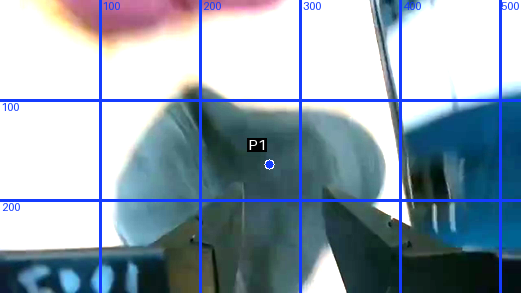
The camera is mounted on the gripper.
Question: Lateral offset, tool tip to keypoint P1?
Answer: Left 5 mm.

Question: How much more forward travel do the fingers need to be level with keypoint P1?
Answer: Approx. 137 mm.

